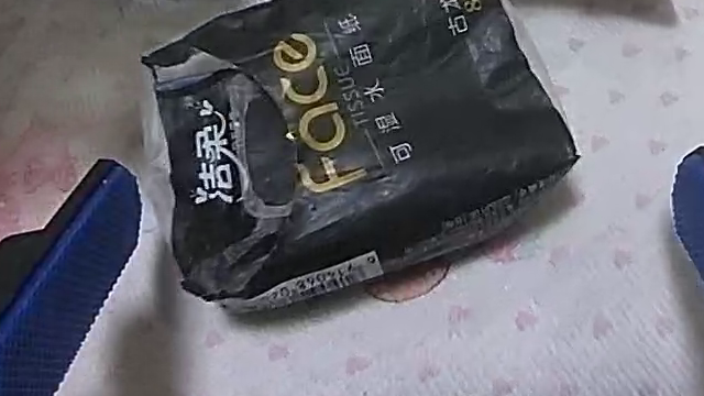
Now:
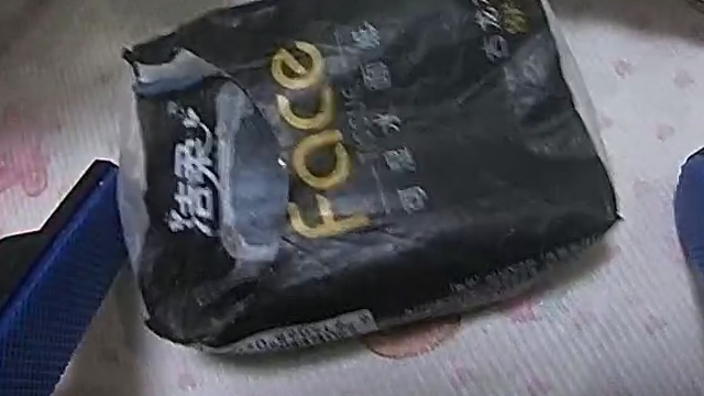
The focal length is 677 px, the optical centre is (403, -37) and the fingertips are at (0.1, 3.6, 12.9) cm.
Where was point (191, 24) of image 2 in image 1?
[200, 29]
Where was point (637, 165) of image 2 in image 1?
[594, 125]
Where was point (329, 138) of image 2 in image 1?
[327, 109]
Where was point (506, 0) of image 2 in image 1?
out of view
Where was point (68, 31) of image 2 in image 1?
[85, 48]
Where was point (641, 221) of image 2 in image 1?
[601, 169]
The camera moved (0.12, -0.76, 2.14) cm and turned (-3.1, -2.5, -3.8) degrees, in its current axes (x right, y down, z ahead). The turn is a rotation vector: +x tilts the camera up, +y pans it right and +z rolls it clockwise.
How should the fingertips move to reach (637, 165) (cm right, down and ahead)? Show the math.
In image 1: (594, 125)
Lens distortion: too large to triangulate
Depth ≈ 11.7 cm
Right of the camera ≈ 4.4 cm
Down from the camera ≈ 3.8 cm
Offset = (right, down, depth) - fingertips = (4.4, 3.8, 11.7) - (0.1, 3.6, 12.9) = (4.3, 0.2, -1.2) cm
Between the fingers? maybe
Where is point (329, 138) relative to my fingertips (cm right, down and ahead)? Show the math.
In image 1: (327, 109)
Lens distortion: small
With the camera's turn undone = (327, 109) rotated by (3.1, 2.5, 3.8) degrees = (349, 66)
Parallax in y = 66 - 138 = -72 px
Pixels from centre = 66 - (-37) = 103 px
Depth = (focal length · move down - pixels from centre · move ahead) / parallax = (677 · (-0.76) - 103 · 2.14) / (-72) = (-514.52 - 220.42) / (-72) = -734.94 / (-72) = 10.2 cm
Right of the camera = (x - centre x) · depth / focal length = (329 - 403) · 10.2 / 677 = -1.1 cm
Down from the camera = (y - centre y) · depth / focal length = (138 - (-37)) · 10.2 / 677 = 2.6 cm
Offset = (right, down, depth) - fingertips = (-1.1, 2.6, 10.2) - (0.1, 3.6, 12.9) = (-1.2, -1.0, -2.7) cm
Between the fingers? maybe
